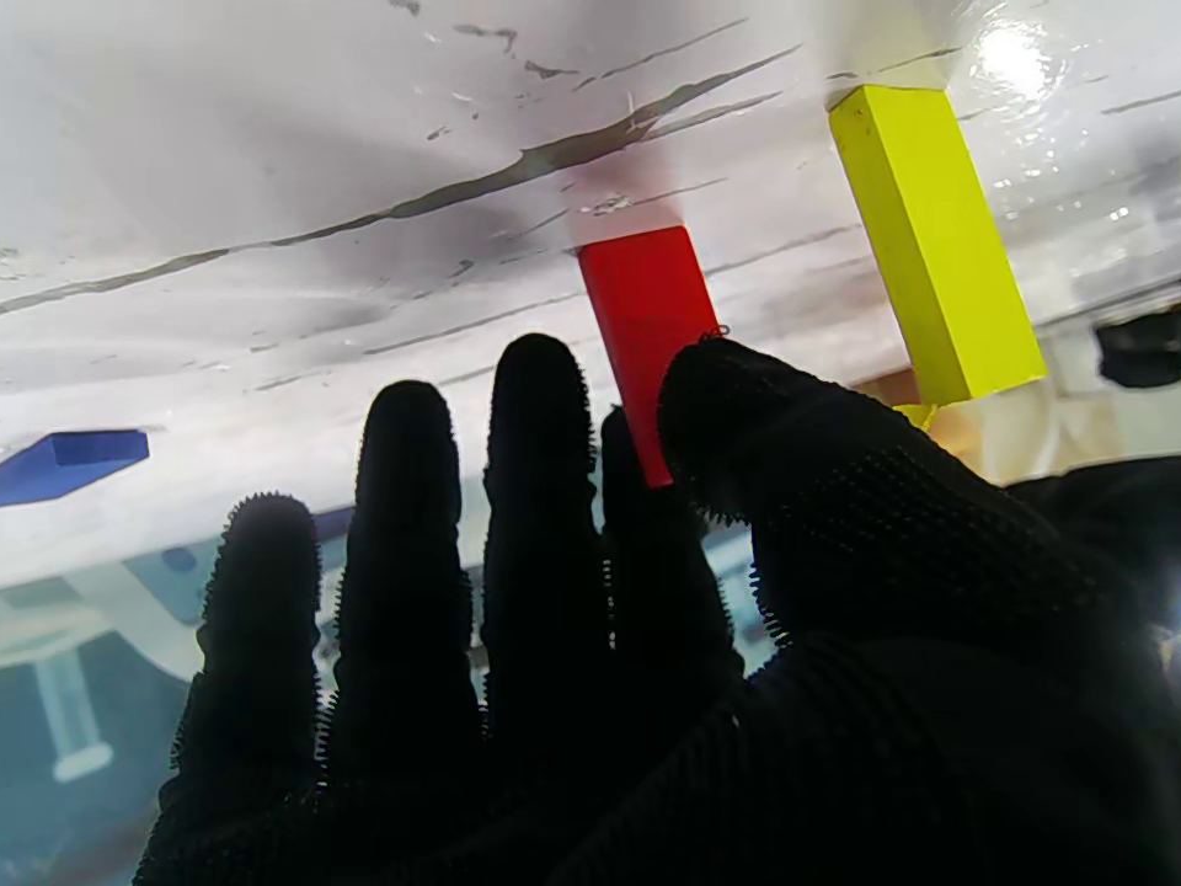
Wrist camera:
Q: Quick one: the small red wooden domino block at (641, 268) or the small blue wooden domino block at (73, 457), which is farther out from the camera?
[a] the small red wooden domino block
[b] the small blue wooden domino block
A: b
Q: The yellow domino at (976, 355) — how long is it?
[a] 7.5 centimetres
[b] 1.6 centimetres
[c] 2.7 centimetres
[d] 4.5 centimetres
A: d
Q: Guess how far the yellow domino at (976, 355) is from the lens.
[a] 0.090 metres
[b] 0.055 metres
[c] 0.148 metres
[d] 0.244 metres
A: a
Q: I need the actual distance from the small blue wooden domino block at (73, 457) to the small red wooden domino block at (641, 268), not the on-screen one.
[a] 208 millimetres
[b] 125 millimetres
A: b
